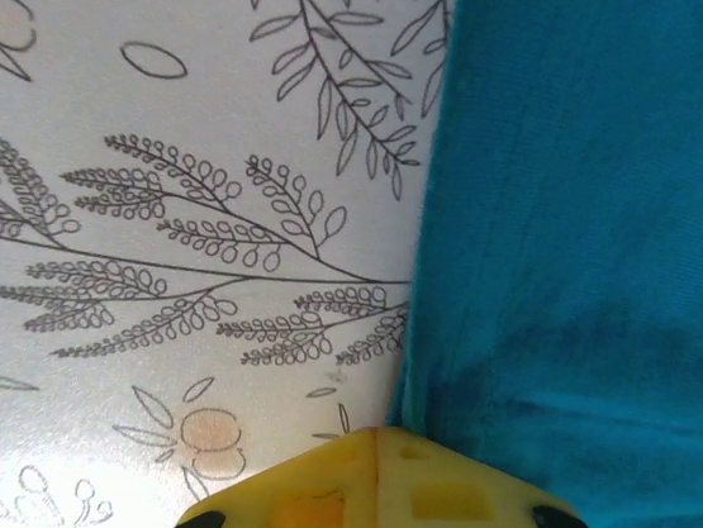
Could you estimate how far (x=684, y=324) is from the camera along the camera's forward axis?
0.084 m

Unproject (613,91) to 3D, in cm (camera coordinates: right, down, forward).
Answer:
(3.8, -2.5, 7.0)

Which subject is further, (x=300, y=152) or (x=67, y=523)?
(x=67, y=523)

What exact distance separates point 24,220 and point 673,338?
0.346 ft

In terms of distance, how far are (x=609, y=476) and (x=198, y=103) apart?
9.8 cm

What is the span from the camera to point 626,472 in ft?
0.303

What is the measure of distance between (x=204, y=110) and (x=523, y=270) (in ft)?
0.175

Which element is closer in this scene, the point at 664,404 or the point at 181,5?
the point at 181,5

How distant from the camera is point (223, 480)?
0.094 m

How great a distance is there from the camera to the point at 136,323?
79 millimetres

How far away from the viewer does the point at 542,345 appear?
8.2 cm

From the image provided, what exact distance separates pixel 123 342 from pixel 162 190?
0.087 ft

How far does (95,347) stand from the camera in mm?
80

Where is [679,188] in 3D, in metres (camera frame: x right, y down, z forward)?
(0.052, -0.012, 0.076)

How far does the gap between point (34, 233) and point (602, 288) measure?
0.088 metres

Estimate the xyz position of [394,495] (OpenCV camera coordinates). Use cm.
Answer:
(0.6, 3.2, 6.6)

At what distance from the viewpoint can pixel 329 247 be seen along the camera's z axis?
0.255 ft

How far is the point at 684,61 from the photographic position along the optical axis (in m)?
0.069

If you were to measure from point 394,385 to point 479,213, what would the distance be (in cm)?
3.6

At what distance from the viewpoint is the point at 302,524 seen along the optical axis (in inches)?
2.81
